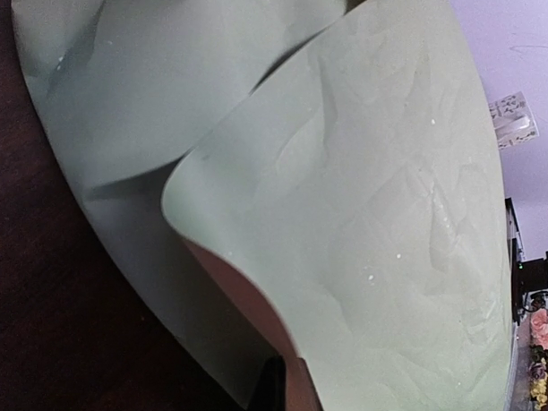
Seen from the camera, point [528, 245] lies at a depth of 23.2 inches.
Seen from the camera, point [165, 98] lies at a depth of 3.5 inches.
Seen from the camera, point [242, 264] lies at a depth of 3.8 inches.
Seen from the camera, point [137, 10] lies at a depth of 3.1 inches.
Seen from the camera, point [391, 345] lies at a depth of 5.2 inches.
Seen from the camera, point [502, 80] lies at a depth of 18.5 inches.
